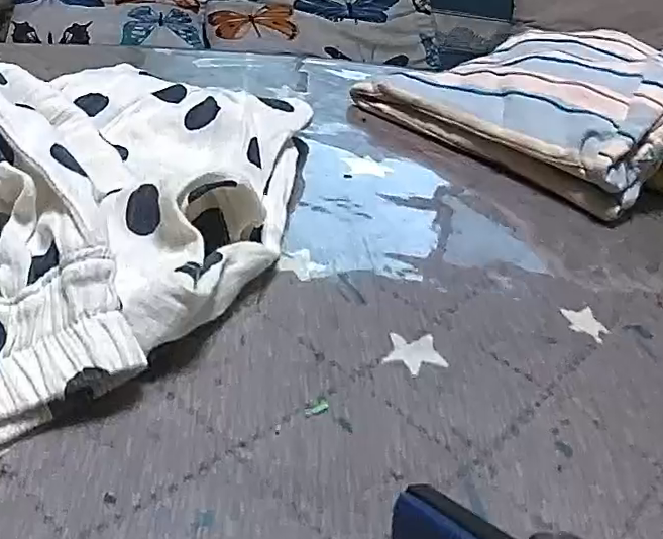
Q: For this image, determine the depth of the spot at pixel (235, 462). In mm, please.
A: About 205 millimeters from the camera.
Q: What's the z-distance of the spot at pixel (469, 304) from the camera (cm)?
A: That's 30.2 centimeters.
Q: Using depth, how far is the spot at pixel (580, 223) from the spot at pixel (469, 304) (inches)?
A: Estimated: 5.0 inches.
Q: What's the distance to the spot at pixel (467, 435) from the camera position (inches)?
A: Somewhere near 9.2 inches.
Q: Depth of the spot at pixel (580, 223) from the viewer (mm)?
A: 391 millimeters.
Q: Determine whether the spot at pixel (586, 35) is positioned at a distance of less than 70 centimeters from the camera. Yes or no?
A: Yes
